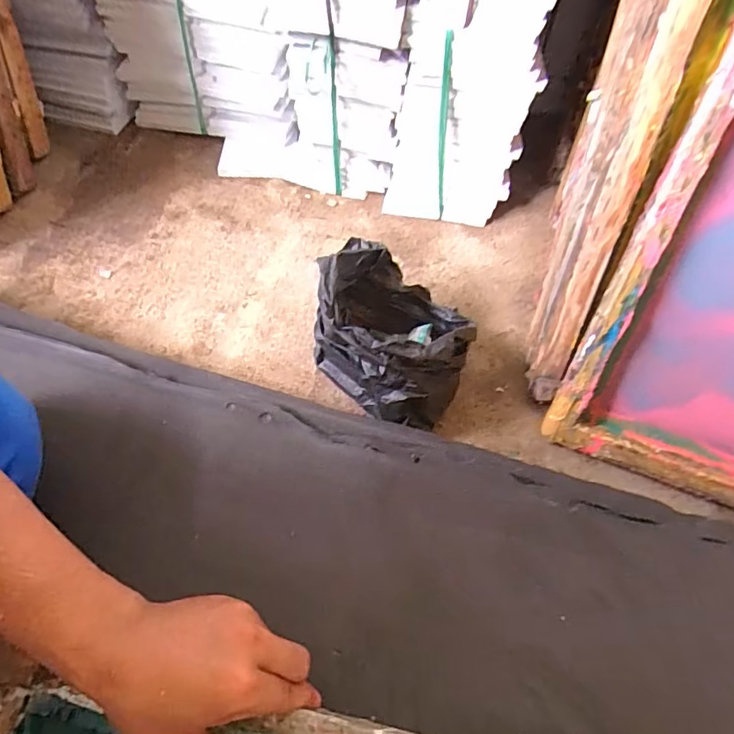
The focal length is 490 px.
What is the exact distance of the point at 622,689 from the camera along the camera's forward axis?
36.2 centimetres

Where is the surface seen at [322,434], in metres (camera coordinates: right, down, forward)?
(-0.042, 0.063, 0.463)

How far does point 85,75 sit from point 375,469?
743mm

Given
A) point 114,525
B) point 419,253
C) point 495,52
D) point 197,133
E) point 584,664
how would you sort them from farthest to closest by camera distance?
point 197,133 → point 419,253 → point 495,52 → point 114,525 → point 584,664

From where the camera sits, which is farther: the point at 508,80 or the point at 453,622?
the point at 508,80

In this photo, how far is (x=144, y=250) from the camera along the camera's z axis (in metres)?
0.683

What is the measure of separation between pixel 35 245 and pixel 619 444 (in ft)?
2.486

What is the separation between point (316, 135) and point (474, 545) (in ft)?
1.819

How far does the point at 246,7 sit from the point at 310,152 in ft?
0.577

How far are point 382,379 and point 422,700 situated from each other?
26.5cm

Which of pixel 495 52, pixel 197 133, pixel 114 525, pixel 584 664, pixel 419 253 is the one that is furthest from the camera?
pixel 197 133

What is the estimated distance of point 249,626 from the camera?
324 millimetres

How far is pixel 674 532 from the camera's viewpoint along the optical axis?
1.312 ft

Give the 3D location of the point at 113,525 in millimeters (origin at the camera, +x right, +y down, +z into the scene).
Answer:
(-220, 139, 430)

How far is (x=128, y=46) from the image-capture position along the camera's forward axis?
0.722m

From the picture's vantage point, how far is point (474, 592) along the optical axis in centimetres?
39.5

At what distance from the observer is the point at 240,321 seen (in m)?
0.620

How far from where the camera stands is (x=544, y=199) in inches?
29.30

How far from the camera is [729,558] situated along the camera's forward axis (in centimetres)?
39.2

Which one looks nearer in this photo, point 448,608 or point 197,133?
point 448,608

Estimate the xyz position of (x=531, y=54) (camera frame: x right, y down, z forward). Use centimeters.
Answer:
(17.9, -33.9, 54.4)

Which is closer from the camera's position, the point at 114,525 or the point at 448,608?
the point at 448,608

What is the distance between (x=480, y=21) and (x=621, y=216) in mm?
264
